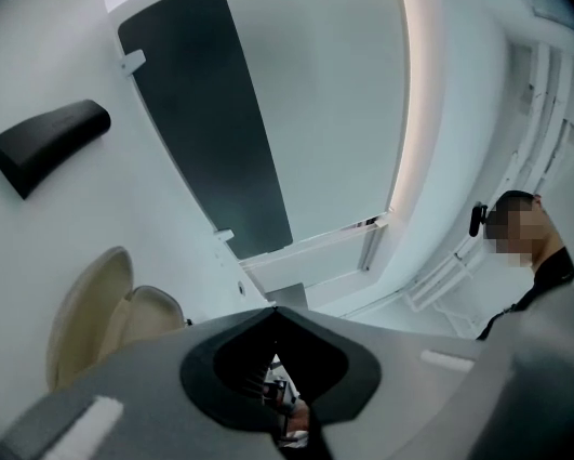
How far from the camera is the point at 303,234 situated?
916 millimetres

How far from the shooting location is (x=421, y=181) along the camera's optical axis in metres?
0.705

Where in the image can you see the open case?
(107,312)

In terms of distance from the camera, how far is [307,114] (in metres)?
0.498

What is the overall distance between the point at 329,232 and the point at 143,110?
3.166 feet

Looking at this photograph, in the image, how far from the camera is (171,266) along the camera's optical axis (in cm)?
25.4

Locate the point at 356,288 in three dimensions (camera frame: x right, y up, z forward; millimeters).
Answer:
(678, -567, 1490)

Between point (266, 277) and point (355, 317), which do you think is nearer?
point (266, 277)

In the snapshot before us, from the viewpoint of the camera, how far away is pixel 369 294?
1722 mm

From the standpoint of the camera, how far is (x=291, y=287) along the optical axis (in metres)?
0.888

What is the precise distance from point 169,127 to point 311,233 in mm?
803

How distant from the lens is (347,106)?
50.8 cm

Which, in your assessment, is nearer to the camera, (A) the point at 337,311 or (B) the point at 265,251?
(B) the point at 265,251

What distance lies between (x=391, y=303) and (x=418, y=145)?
2.451 m

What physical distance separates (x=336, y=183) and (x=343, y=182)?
1.39 inches

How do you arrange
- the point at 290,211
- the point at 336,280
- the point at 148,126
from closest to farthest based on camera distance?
the point at 148,126
the point at 290,211
the point at 336,280

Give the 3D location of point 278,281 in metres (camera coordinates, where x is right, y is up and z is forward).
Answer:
(-0.071, -0.438, 1.337)

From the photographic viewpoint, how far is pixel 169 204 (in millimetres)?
300
